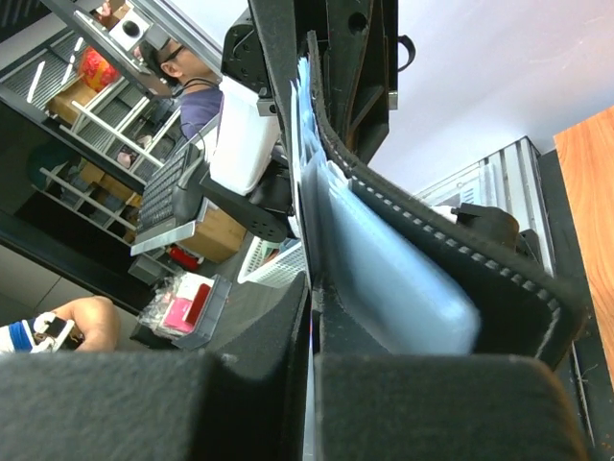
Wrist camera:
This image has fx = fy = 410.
the point at (473, 290) depth estimate - 8.6 centimetres
measured distance the point at (578, 231) to the point at (473, 290) - 51.1 centimetres
camera range to the point at (138, 173) - 426.0 centimetres
depth order the point at (54, 254) vs the point at (593, 146) - farther - the point at (54, 254)
spatial distance the point at (198, 424) to the point at (54, 254) - 438.5 centimetres
